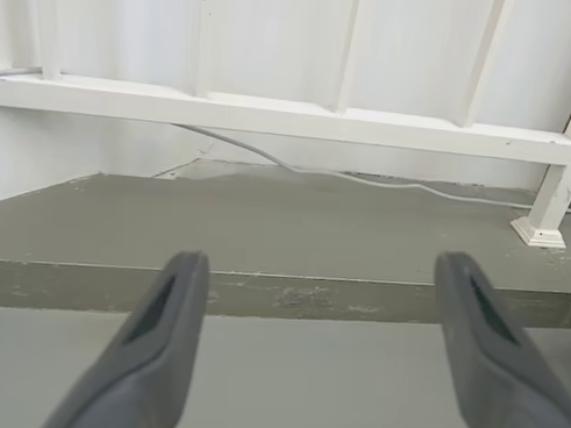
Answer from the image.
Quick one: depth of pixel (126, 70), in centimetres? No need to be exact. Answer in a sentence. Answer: From where the picture was taken, pixel (126, 70) is about 89 cm away.
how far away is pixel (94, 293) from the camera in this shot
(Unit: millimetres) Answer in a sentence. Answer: In camera coordinates, pixel (94, 293) has a depth of 754 mm.
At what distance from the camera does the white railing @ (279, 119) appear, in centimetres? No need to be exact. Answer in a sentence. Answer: The z-distance from the camera to the white railing @ (279, 119) is 80 cm.
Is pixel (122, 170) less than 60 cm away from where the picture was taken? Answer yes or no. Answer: no
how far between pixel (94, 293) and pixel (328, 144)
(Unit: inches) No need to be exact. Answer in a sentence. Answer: The segment joining pixel (94, 293) and pixel (328, 144) has a length of 20 in.
